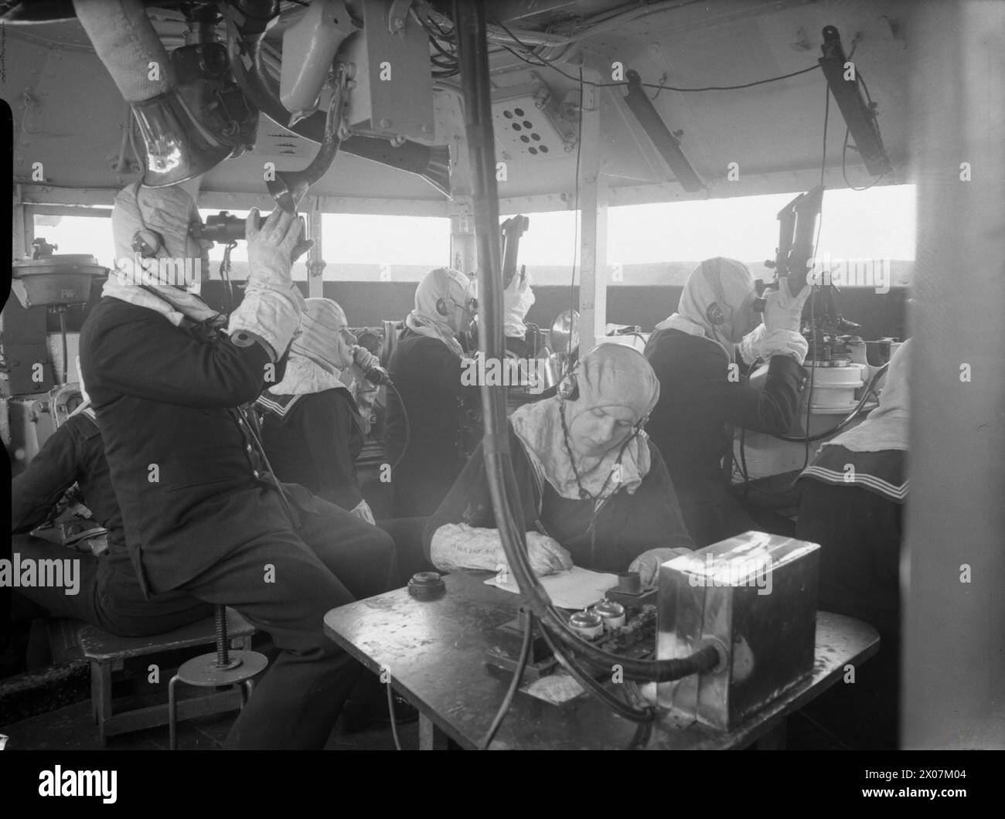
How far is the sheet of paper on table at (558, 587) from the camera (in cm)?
157.3
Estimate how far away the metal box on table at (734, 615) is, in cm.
108.1
